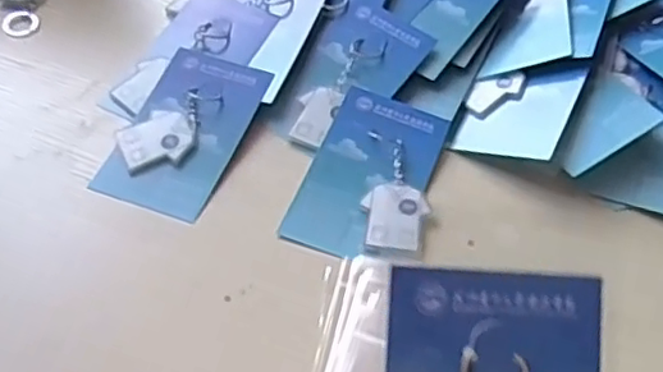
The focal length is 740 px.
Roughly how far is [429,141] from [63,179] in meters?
0.26

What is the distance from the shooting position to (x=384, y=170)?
0.52 m

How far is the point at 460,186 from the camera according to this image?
1.675 feet

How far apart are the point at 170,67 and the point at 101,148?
0.281ft

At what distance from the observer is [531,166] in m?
0.52

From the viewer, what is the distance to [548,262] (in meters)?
0.48

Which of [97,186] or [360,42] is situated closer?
[97,186]

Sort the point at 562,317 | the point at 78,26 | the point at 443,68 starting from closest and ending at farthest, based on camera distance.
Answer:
the point at 562,317 < the point at 443,68 < the point at 78,26

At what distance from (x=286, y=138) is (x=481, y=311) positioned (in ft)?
0.95

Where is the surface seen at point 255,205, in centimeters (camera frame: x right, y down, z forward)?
(-5.0, 1.3, 50.4)

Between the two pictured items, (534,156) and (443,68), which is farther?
(443,68)

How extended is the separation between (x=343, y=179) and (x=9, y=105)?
10.25 inches

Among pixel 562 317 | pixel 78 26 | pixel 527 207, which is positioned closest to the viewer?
pixel 562 317

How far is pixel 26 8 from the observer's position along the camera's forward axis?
635 millimetres

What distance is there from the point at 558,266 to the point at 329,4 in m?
0.28

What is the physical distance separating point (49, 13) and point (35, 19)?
0.56 inches

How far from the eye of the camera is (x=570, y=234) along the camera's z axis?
1.614 ft

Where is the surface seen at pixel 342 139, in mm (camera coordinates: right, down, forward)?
(9, -33, 531)

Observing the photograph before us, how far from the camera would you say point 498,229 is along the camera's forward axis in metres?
0.49

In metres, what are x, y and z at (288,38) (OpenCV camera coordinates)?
(-0.033, -0.115, 0.583)

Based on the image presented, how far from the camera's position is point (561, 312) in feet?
0.89

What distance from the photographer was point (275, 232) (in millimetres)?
491

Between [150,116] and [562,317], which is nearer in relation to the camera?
[562,317]
